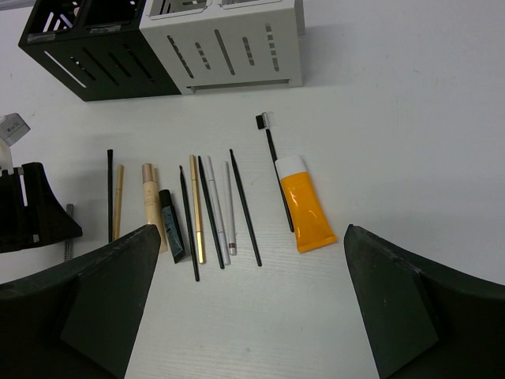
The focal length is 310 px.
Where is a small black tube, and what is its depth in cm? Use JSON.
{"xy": [170, 225], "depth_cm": 39.3}
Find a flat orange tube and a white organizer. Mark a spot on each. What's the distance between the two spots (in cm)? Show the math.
Flat orange tube: at (306, 209), depth ~ 36.1 cm
White organizer: at (229, 47), depth ~ 38.6 cm
Difference across the image ~ 22.0 cm
Depth difference = 38.6 - 36.1 = 2.5 cm
Straight-line distance = sqrt(difference across the image**2 + depth difference**2) = sqrt(22.0**2 + 2.5**2) = 22.1 cm
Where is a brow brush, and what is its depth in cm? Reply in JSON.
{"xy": [271, 146], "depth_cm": 41.6}
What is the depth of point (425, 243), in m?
0.34
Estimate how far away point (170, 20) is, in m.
0.36
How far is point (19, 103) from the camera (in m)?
0.57
